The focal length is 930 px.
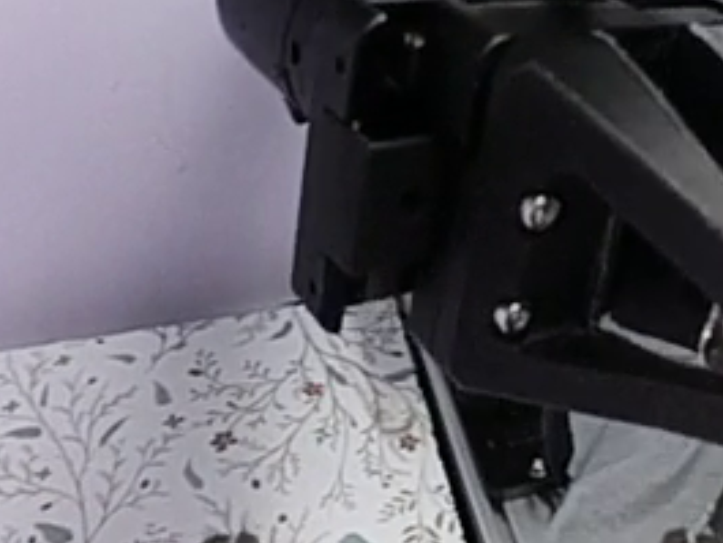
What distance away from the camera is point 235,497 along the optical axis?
0.601 meters

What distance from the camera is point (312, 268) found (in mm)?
172

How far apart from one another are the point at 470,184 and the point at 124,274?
0.686m

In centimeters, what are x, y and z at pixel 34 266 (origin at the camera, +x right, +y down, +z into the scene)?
(-28.6, 0.2, 78.5)

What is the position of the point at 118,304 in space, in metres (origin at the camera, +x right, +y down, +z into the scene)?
(-0.216, 0.033, 0.816)

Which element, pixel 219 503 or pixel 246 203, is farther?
pixel 246 203

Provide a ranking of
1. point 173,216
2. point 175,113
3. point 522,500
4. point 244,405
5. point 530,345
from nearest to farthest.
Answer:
point 530,345 → point 522,500 → point 244,405 → point 175,113 → point 173,216

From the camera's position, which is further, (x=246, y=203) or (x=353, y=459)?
(x=246, y=203)

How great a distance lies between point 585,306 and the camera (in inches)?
6.40

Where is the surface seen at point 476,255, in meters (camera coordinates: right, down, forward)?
(0.019, -0.003, 0.157)

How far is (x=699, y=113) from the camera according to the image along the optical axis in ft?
0.527

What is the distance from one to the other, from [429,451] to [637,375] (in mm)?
477

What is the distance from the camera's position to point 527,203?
148mm

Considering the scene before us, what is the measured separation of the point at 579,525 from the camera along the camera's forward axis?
498 millimetres

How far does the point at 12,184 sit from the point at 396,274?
643 mm

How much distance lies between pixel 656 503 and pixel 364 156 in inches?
16.57

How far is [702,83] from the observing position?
0.523 ft

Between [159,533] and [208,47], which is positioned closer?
[159,533]

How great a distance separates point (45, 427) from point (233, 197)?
24.6 centimetres

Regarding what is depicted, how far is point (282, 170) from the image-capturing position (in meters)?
0.767

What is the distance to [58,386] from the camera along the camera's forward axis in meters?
0.712

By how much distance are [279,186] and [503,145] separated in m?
0.638

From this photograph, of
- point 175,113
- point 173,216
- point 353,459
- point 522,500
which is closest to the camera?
point 522,500
